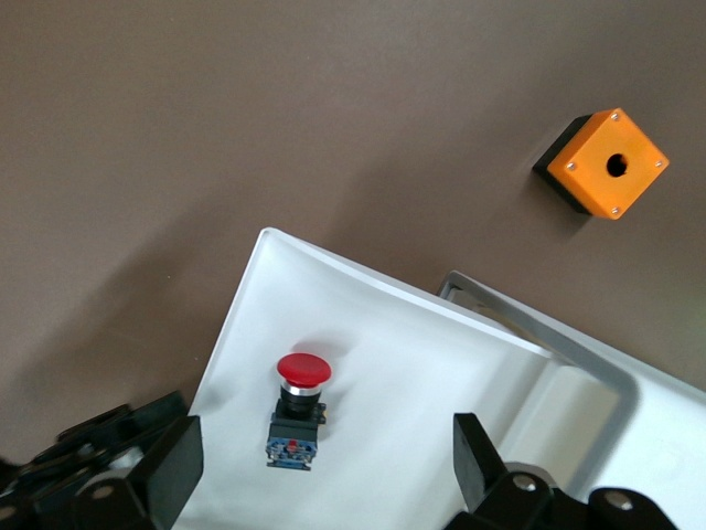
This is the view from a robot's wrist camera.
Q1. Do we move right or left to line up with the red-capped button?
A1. In this image, the red-capped button sits on the gripper's left.

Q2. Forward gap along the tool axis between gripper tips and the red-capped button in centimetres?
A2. The axial distance from the jaws to the red-capped button is 12.5 centimeters.

